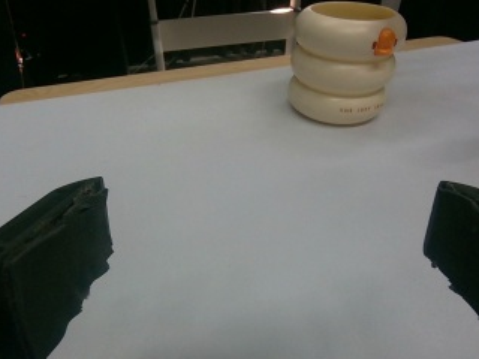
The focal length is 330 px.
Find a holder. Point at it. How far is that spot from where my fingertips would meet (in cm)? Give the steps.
Where the fingertips would meet: pixel (264, 201), depth ≈ 11.4 cm
Holder: pixel (342, 71), depth ≈ 29.4 cm
Forward = object depth - fingertip depth = 29.4 - 11.4 = 18.0 cm
Right of the fingertips ≈ 8.6 cm
Down from the fingertips ≈ -10.6 cm
Total distance = sqrt(forward^2 + right^2 + down^2) = sqrt(18.0^2 + 8.6^2 + (-10.6)^2) = 22.6 cm
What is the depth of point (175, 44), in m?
1.669
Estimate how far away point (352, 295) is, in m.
0.185
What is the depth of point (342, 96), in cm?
31.0
